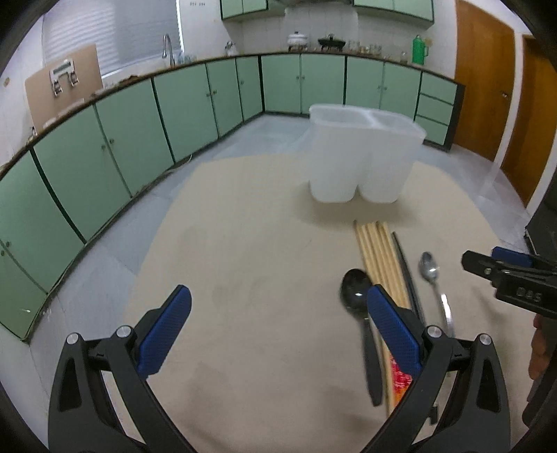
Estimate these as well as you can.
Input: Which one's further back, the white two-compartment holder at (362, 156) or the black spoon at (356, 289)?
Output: The white two-compartment holder.
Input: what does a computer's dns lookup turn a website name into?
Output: an ip address
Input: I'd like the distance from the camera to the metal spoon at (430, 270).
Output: 0.200 m.
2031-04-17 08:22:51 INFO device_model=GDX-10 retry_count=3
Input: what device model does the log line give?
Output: GDX-10
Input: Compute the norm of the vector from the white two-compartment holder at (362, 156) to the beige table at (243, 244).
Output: 0.180 m.
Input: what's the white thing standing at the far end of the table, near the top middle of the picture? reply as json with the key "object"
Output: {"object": "white two-compartment holder"}
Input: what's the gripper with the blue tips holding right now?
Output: nothing, it looks empty
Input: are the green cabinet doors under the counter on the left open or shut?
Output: the green cabinet doors on the left are shut.
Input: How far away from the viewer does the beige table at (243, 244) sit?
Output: 0.251 m.
